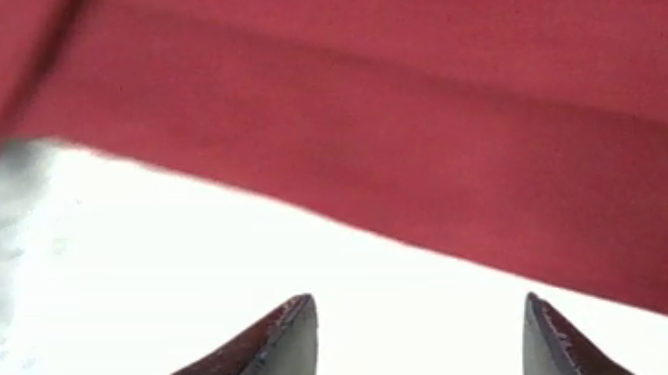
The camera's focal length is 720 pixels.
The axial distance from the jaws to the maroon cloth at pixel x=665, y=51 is 6.3 centimeters.
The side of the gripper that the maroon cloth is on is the right.
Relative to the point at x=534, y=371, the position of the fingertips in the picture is higher.
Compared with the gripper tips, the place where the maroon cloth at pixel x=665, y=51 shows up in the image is higher.
